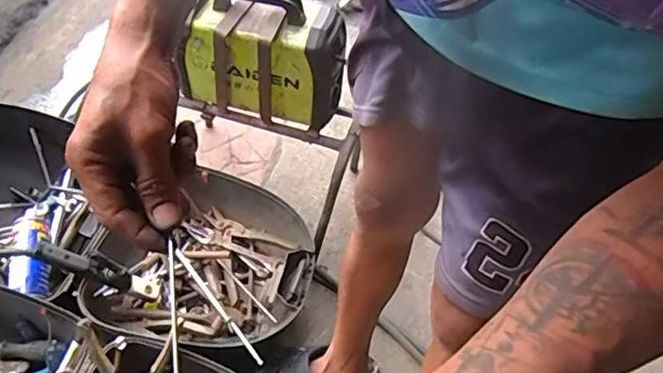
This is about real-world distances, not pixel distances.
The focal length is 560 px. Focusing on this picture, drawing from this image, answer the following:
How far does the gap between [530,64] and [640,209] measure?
0.21 m

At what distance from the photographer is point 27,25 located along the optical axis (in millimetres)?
1922

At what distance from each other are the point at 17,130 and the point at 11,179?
10.5 centimetres

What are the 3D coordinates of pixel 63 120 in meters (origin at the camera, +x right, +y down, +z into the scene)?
(-0.607, -0.149, 1.204)

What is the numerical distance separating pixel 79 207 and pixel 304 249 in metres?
0.47

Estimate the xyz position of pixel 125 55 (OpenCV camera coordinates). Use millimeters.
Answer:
(-125, -78, 325)

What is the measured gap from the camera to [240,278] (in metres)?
1.11

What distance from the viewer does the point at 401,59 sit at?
1.878 feet

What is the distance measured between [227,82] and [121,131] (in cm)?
75.1

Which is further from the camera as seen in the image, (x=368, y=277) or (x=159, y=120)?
(x=368, y=277)

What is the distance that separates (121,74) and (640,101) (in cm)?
39.2

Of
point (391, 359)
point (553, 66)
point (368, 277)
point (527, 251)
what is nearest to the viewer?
point (553, 66)

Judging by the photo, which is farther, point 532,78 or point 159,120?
point 532,78

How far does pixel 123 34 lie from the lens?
329 millimetres

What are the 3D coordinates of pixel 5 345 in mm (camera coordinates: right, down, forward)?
(-563, 275, 894)

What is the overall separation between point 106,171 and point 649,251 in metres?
0.30

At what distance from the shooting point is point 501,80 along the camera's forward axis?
1.662ft

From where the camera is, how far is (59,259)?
3.018 ft

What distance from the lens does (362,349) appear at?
0.95 meters

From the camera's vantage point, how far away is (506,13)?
480 mm

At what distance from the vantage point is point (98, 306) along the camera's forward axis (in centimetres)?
99.2

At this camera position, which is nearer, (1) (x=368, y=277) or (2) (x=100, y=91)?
(2) (x=100, y=91)

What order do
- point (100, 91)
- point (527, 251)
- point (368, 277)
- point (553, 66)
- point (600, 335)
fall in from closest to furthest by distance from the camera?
point (600, 335)
point (100, 91)
point (553, 66)
point (527, 251)
point (368, 277)
